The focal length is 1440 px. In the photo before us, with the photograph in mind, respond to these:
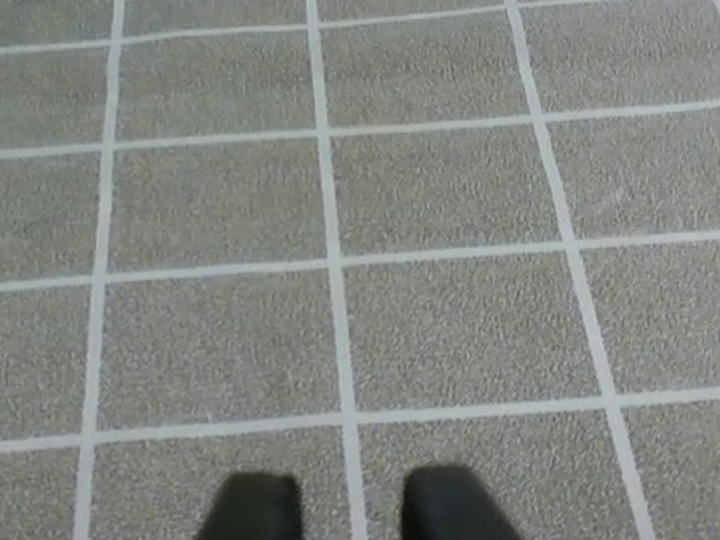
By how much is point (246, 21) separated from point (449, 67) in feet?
0.176

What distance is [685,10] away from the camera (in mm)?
358

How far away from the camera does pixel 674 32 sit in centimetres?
35.2

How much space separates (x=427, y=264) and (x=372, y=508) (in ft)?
0.200

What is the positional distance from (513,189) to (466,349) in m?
0.047

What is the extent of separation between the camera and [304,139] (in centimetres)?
33.0

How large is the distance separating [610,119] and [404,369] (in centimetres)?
8.7

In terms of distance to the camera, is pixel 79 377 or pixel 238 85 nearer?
pixel 79 377

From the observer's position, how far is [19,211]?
31.6 cm

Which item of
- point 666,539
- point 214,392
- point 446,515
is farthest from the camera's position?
point 214,392

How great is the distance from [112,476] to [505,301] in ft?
0.282

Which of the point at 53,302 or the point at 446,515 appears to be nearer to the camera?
the point at 446,515

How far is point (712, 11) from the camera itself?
0.358m

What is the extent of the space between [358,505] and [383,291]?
0.052 meters

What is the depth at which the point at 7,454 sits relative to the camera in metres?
0.271

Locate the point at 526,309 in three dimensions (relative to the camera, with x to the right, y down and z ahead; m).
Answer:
(0.033, 0.008, 0.293)

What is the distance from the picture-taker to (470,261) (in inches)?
11.89

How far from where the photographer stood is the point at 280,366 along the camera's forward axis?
284mm

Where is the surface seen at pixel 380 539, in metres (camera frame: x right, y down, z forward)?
(0.004, 0.047, 0.257)

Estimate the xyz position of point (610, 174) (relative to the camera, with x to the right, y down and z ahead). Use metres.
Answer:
(0.055, -0.021, 0.319)

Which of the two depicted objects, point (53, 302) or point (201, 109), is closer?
point (53, 302)

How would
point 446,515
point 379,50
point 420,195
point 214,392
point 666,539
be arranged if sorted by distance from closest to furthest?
point 446,515 → point 666,539 → point 214,392 → point 420,195 → point 379,50

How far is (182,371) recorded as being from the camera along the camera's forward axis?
284 millimetres
